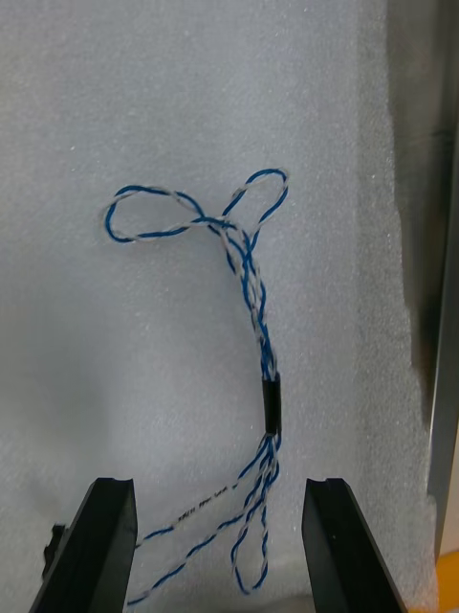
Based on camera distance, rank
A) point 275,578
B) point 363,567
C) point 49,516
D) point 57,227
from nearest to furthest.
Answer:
point 363,567 < point 57,227 < point 49,516 < point 275,578

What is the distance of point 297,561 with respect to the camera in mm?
149

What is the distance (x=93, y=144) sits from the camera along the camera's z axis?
0.093 m

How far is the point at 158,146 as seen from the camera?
0.318 ft

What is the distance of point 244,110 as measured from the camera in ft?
0.331

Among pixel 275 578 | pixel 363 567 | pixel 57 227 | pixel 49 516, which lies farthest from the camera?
pixel 275 578

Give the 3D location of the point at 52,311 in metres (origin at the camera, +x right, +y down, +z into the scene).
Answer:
(-0.045, 0.001, 0.101)

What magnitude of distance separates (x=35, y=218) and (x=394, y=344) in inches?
4.82

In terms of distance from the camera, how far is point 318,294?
12.3 centimetres

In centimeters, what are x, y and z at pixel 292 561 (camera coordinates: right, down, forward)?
(2.8, 10.2, 14.9)

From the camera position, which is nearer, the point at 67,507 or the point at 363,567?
the point at 363,567

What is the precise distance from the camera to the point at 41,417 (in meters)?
0.107

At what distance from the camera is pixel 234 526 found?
0.452 feet

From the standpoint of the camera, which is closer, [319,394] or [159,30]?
[159,30]

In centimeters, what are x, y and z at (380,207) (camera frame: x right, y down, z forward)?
(5.1, -3.2, 12.1)

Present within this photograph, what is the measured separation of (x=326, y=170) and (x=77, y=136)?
0.070 m

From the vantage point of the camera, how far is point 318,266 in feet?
0.395

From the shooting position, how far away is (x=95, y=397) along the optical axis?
11.1cm

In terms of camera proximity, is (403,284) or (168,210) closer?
(168,210)

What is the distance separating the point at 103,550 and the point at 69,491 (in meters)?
0.045

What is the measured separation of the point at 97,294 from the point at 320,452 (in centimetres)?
9.9

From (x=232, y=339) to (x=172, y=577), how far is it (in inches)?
3.63
